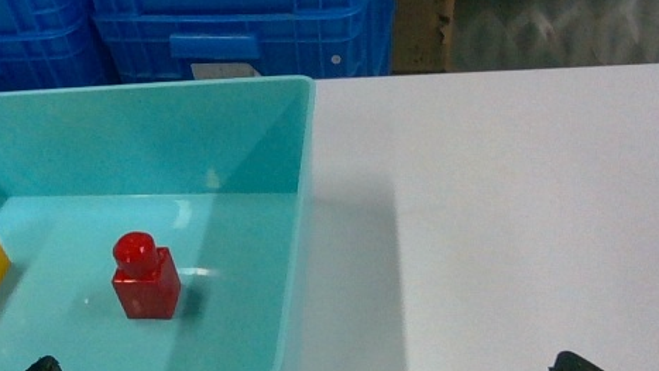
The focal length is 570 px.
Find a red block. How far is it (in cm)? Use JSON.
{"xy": [147, 280], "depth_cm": 34.7}
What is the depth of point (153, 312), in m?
0.363
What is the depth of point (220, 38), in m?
0.643
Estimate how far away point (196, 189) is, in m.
0.447
